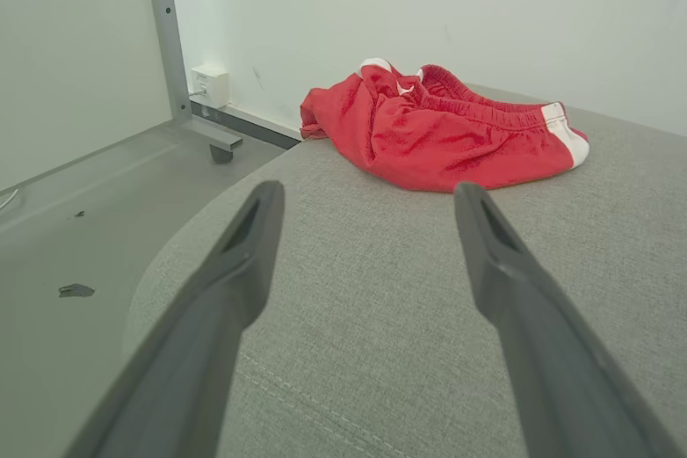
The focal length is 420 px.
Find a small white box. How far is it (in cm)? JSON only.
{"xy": [210, 77], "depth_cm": 100.1}
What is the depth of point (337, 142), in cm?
40.1
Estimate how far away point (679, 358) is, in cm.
22.5
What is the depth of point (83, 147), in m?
0.83
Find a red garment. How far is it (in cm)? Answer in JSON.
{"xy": [421, 132], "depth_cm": 35.9}
